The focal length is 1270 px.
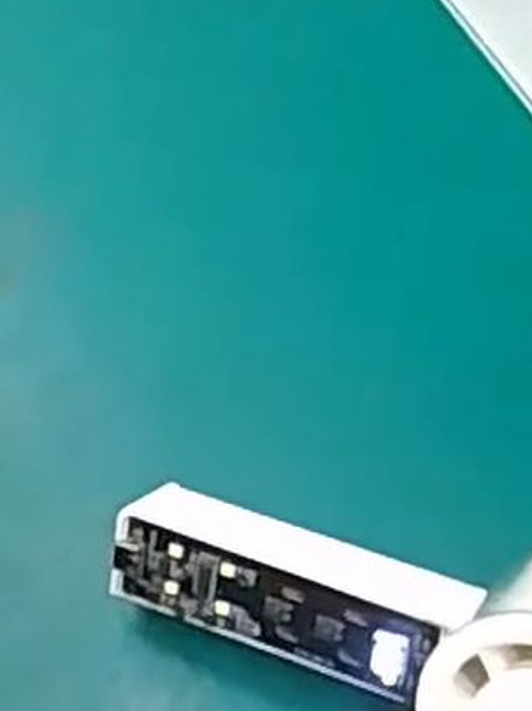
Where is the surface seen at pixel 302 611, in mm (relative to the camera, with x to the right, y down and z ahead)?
(10, 65, 321)

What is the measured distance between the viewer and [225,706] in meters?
0.344

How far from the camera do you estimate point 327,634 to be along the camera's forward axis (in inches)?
12.61

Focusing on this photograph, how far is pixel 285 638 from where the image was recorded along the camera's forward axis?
0.325m

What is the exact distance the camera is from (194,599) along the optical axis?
33.6 cm

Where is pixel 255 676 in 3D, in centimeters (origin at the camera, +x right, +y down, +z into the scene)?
(-0.3, 8.8, 34.7)

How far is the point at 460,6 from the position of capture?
515 millimetres

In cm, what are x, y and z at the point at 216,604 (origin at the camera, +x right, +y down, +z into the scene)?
(-1.3, 6.5, 33.3)

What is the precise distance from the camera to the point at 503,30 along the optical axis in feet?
1.644

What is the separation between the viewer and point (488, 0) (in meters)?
0.511

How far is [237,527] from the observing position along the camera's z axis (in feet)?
1.153

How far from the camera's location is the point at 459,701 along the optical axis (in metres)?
0.290
